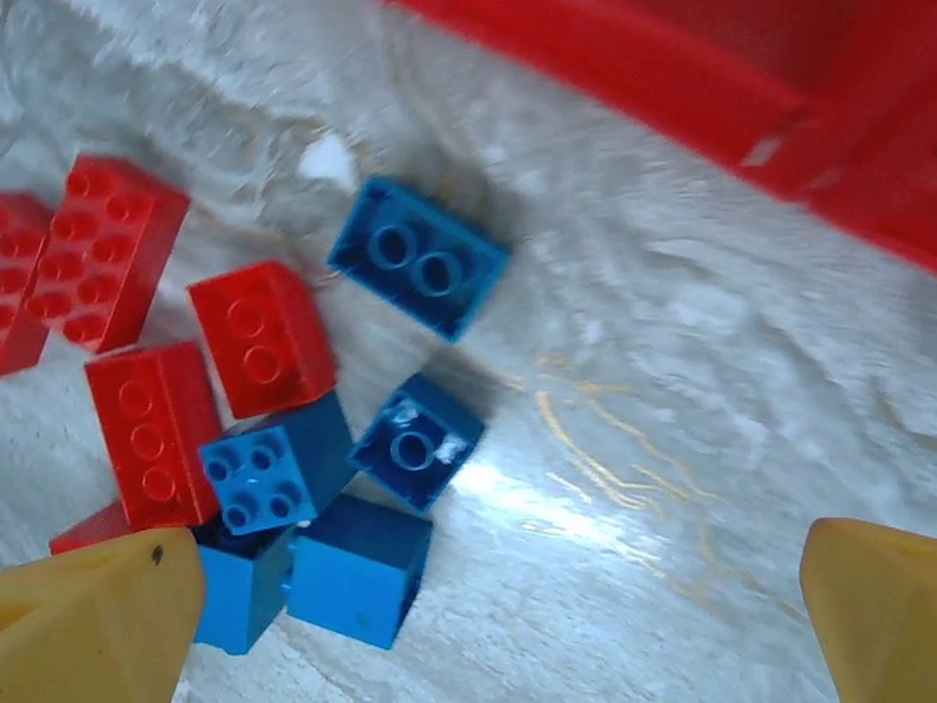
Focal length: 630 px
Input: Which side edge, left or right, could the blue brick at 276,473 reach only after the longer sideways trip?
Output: right
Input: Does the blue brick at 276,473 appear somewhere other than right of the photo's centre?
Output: yes
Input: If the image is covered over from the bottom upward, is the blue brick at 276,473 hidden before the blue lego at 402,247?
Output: yes
